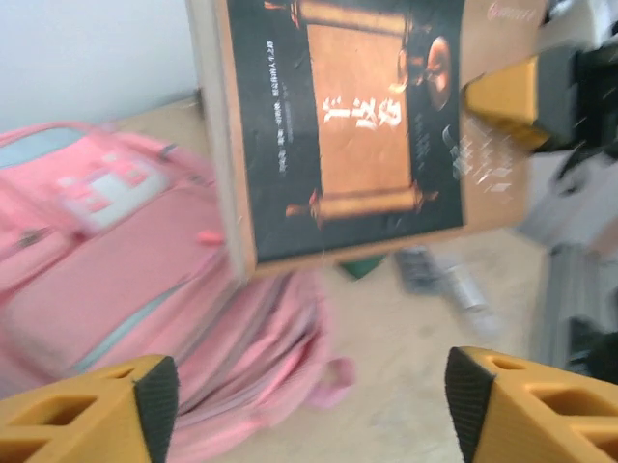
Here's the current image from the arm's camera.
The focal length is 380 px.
The lateral and vertical move bringing the gripper in line with the strap at (324, 395) is 1.7 cm to the right and 22.8 cm down.
To grasp the bag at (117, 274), the jaws have to slide left.
In this image, the depth of the strap at (324, 395) is roughly 35.8 cm.
